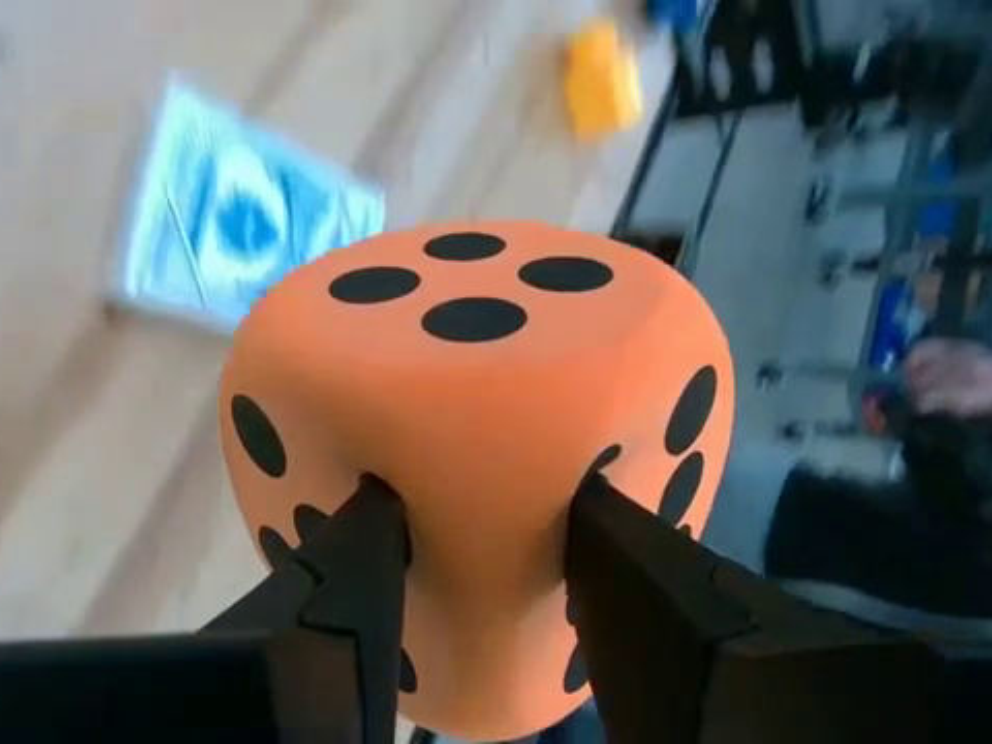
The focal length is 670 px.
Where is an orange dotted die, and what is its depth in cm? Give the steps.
Location: (602, 79)
Endpoints: (564, 85), (637, 72)
Size in pixels = √((637 − 564)² + (85 − 72)²) = 74 px
Actual size ≈ 4.1 cm
Depth = focal length × actual size ÷ size in pixels = 670 × 4.1 ÷ 74 = 37.1 cm
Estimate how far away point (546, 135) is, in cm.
37.1
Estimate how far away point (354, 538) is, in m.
0.080
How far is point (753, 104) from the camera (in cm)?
72.8
